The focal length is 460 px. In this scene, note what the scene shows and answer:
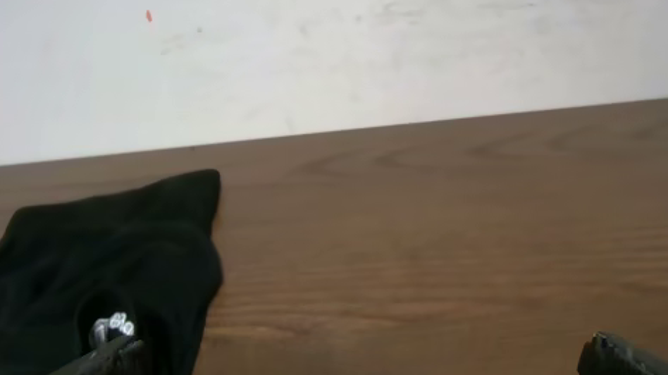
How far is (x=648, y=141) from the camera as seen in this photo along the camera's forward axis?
1.655 feet

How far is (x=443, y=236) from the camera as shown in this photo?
1.302 ft

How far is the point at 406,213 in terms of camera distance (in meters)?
0.434

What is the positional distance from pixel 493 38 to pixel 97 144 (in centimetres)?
53.6

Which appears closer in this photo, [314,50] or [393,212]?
[393,212]

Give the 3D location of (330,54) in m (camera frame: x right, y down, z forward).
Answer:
(-0.003, -0.166, 0.577)

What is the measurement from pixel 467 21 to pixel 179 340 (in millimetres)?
476

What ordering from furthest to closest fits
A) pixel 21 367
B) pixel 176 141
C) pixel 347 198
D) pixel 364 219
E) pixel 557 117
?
1. pixel 176 141
2. pixel 557 117
3. pixel 347 198
4. pixel 364 219
5. pixel 21 367

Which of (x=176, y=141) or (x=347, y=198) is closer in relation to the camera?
(x=347, y=198)

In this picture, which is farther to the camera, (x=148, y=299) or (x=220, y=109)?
(x=220, y=109)

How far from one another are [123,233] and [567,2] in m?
0.558

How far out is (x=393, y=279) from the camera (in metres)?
0.357

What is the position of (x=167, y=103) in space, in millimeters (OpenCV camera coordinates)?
(-213, -107, 606)

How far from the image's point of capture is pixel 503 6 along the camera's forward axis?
550 mm

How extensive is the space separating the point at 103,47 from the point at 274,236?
0.339 metres

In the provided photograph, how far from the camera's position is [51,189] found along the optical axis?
1.837 ft

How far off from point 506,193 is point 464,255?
0.110 metres

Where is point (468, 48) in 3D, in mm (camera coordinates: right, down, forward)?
(172, -177, 575)

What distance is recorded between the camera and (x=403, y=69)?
588mm

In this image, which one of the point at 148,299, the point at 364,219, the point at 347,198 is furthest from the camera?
the point at 347,198

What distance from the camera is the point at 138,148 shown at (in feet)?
2.086

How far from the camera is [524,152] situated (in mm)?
513

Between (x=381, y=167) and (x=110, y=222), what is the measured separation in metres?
0.281
